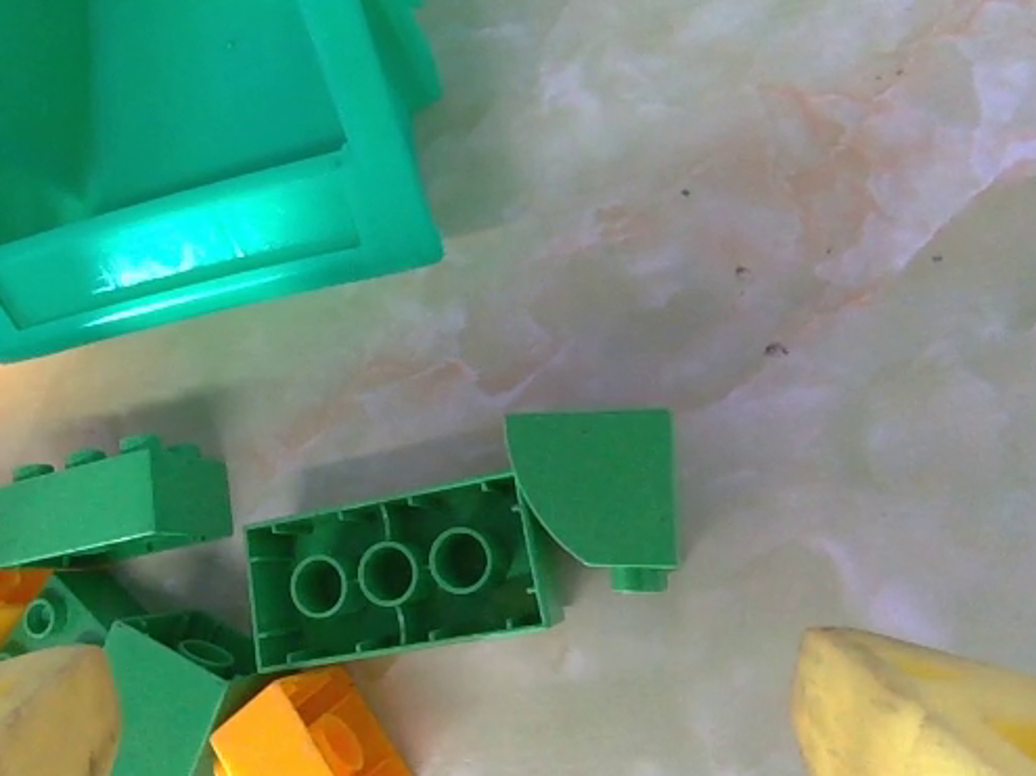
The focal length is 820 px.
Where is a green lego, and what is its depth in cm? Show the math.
Location: (442, 565)
Edges: (387, 501), (411, 647)
Size in pixels = √((411 − 387)² + (647 − 501)²) = 148 px
Physical size ≈ 3.1 cm
Distance = focal length × physical size ÷ size in pixels = 820 × 3.1 ÷ 148 = 17.2 cm
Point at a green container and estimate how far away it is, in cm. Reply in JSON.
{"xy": [118, 86], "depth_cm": 24.7}
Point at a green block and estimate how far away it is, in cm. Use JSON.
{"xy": [149, 498], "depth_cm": 18.0}
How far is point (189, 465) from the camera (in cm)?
19.6
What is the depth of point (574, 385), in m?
0.187
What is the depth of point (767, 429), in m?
0.172
